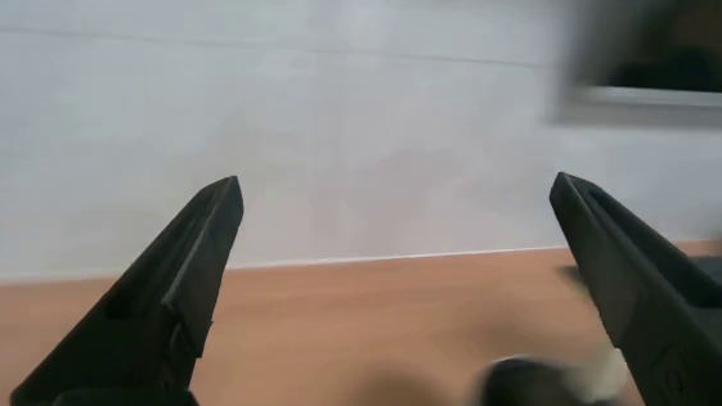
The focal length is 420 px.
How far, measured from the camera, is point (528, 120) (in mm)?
785

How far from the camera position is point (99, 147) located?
611 mm

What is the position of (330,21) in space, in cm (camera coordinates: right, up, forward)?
(-4.5, 26.9, 61.1)

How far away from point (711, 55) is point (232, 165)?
0.89 meters

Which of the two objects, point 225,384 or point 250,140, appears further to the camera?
point 250,140

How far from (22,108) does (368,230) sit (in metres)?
0.57

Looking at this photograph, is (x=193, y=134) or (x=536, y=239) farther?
(x=536, y=239)

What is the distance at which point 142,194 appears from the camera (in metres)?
0.66

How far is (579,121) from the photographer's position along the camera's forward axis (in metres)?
0.82

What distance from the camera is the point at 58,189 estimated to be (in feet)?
2.05

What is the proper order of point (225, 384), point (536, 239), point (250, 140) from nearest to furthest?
point (225, 384) < point (250, 140) < point (536, 239)

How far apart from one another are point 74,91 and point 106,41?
0.09m

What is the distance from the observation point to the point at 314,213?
0.76 m

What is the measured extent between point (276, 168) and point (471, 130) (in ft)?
1.18

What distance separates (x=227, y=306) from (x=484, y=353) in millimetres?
413

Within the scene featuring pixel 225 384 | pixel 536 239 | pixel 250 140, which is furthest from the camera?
pixel 536 239

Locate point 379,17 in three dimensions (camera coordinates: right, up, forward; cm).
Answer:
(2.7, 28.2, 62.6)

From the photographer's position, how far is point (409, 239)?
85.0 centimetres

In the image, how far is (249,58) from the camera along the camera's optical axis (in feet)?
1.99

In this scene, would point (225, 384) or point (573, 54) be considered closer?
point (225, 384)

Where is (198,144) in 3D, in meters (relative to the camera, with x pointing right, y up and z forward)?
(-0.252, 0.091, 0.646)

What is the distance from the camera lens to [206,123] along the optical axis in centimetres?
63.5

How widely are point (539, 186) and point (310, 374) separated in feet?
2.00
